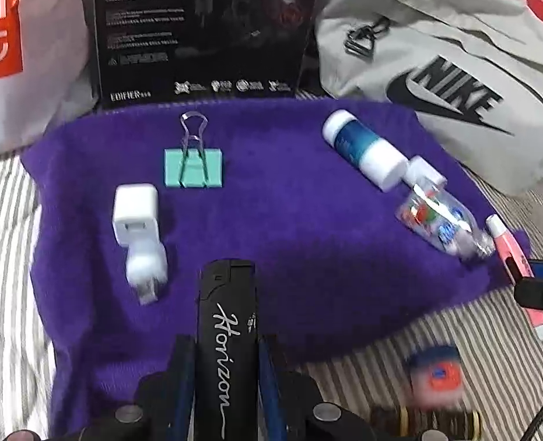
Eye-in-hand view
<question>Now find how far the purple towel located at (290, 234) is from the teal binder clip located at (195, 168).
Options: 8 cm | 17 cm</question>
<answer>8 cm</answer>
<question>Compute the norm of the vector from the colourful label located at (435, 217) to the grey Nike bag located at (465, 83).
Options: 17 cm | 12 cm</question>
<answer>17 cm</answer>
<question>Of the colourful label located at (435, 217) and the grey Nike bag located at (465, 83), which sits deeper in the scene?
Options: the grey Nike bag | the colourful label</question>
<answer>the grey Nike bag</answer>
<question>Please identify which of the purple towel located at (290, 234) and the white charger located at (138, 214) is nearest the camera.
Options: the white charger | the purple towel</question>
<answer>the white charger</answer>
